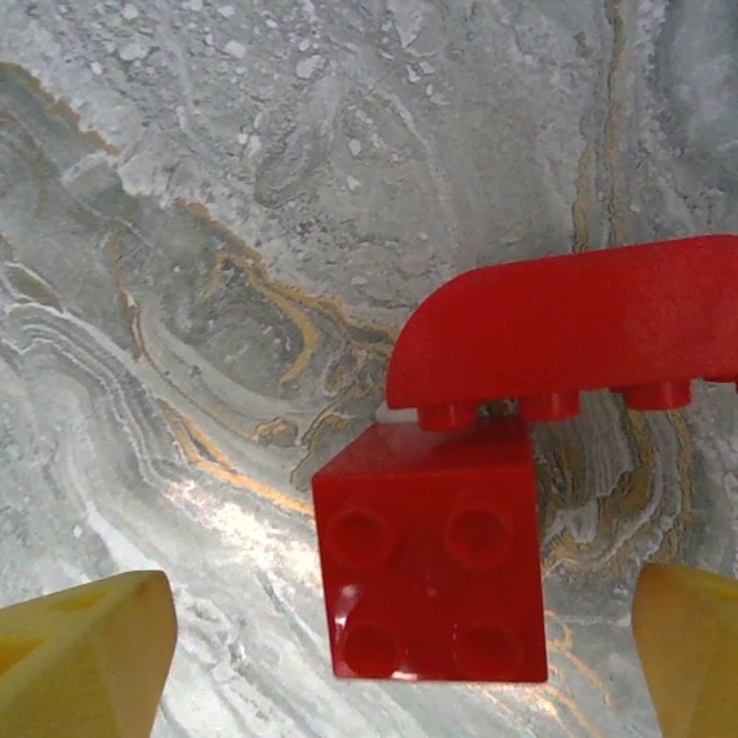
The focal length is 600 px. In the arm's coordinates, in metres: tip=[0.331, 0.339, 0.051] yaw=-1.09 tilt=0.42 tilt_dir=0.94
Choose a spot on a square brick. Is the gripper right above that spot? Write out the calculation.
Square brick: pixel (435, 569)
Going straight down, the gripper lands at: (405, 597)
Gap right in the image ≈ 0.006 m
Gap up in the image ≈ 0.008 m
Image right, in the arm's axes = (cos(yaw), sin(yaw)) = (cos(-1.09), sin(-1.09)) = (0.462, -0.887)
Image up, in the arm's axes = (-sin(yaw), cos(yaw)) = (0.887, 0.462)
Move = gap right · image right + gap up · image up = 0.006 · (0.462, -0.887) + 0.008 · (0.887, 0.462) = (0.010, -0.002) m
New position = tip + move = (0.331, 0.339) + (0.010, -0.002) = (0.341, 0.337) m
Length of the move = √(0.010² + (-0.002)²) = 0.010 m
Lined up (within 0.02 m)? 0.010 < 0.02, so yes
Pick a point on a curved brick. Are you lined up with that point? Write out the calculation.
Curved brick: pixel (620, 323)
Going straight down, the gripper lands at: (405, 597)
Gap right in the image ≈ 0.031 m
Gap up in the image ≈ 0.042 m
Image right, in the arm's axes = (cos(yaw), sin(yaw)) = (cos(-1.09), sin(-1.09)) = (0.462, -0.887)
Image up, in the arm's axes = (-sin(yaw), cos(yaw)) = (0.887, 0.462)
Move = gap right · image right + gap up · image up = 0.031 · (0.462, -0.887) + 0.042 · (0.887, 0.462) = (0.052, -0.008) m
New position = tip + move = (0.331, 0.339) + (0.052, -0.008) = (0.383, 0.331) m
Length of the move = √(0.052² + (-0.008)²) = 0.053 m
Lined up (within 0.02 m)? 0.053 ≥ 0.02, so no
